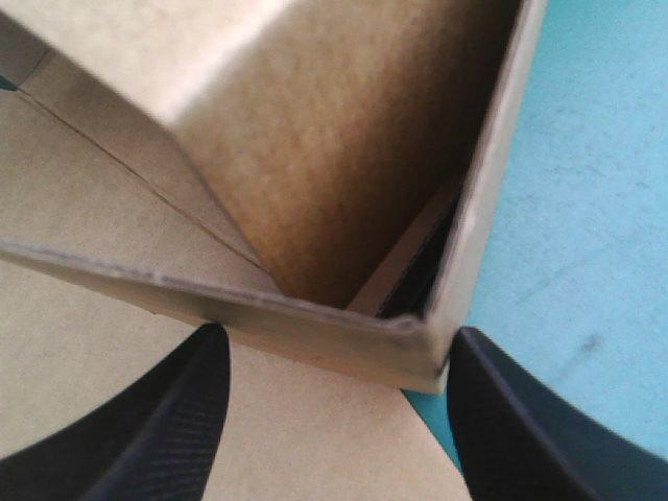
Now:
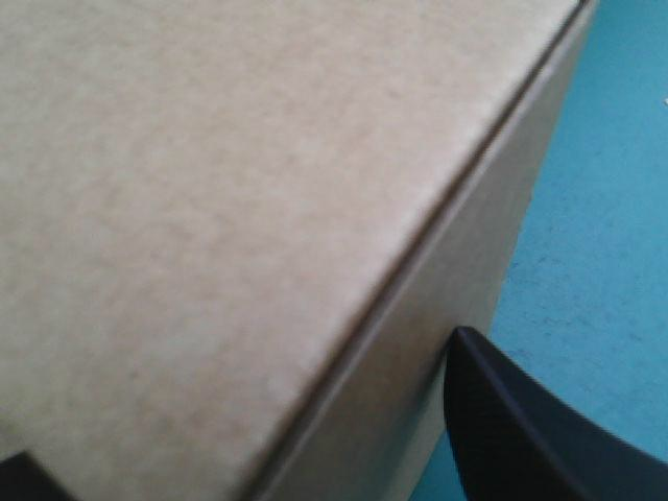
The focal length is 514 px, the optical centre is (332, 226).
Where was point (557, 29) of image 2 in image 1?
out of view
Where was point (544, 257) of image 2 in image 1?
[562, 109]
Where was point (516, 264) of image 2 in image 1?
[533, 116]
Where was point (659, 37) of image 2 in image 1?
out of view
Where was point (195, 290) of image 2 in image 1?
out of view
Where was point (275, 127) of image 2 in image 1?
out of view
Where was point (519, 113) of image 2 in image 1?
out of view
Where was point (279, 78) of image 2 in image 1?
out of view
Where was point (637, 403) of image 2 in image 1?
[636, 243]
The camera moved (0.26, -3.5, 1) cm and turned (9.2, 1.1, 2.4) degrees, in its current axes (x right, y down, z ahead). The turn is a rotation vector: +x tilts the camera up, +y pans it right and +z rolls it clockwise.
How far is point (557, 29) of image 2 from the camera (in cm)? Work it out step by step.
Same point in image 1: out of view, so can't triangulate
Depth by eye: about 8.8 cm
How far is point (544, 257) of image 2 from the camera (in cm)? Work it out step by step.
Same point in image 1: (562, 109)
Lens distortion: small
Without the rotation = (562, 109) rotated by (-9.2, -1.1, -2.4) degrees = (542, 185)
Disparity in y = 185 - 257 = -72 px
Pixels from centre = 185 - 226 = -41 px
Depth = (focal length * move down - pixels from centre * move ahead) / disparity = (514 * (-3.5) - (-41) * 1) / (-72) = (-1799 - (-41)) / (-72) = -1758 / (-72) = 24.4 cm
